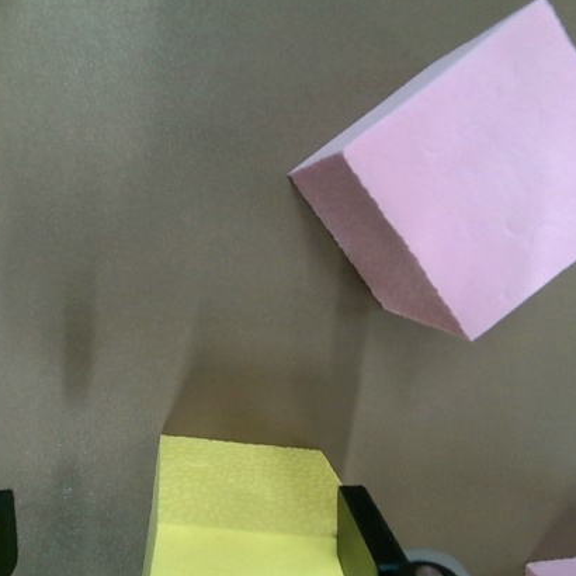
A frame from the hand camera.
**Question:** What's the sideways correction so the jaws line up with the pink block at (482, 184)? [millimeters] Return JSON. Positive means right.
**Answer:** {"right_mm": 77}

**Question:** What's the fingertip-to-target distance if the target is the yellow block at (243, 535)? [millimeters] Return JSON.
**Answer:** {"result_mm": 33}

